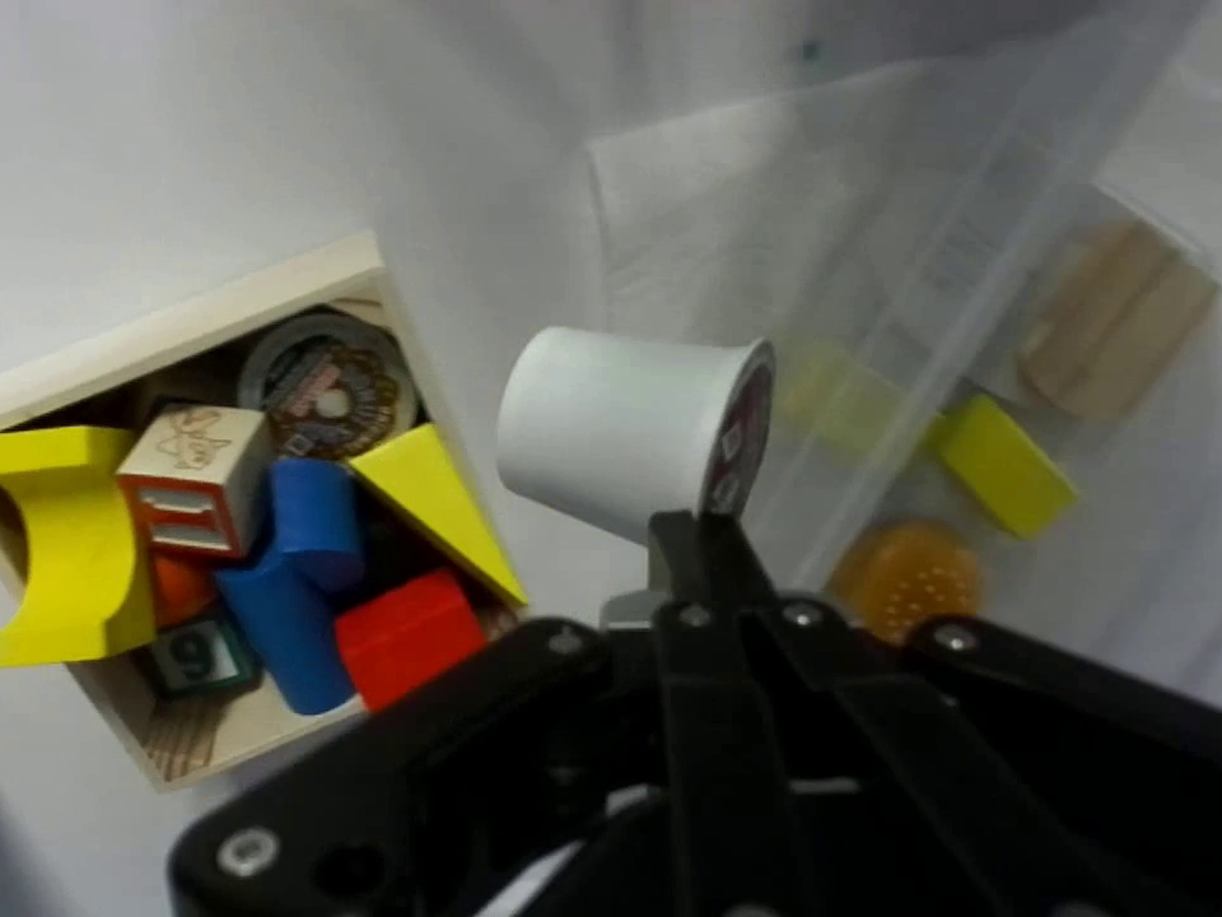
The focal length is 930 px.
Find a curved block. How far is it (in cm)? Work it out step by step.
Location: (84, 619)
Edges: (54, 429), (77, 660)
Size in the image = sqrt((77 - 54)^2 + (660 - 429)^2) = 232 px
True size: about 5.9 cm
Depth = focal length * true size / size in the image = 930 * 5.9 / 232 = 23.7 cm
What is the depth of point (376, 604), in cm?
28.4
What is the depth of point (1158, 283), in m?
0.358
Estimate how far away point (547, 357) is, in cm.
19.2
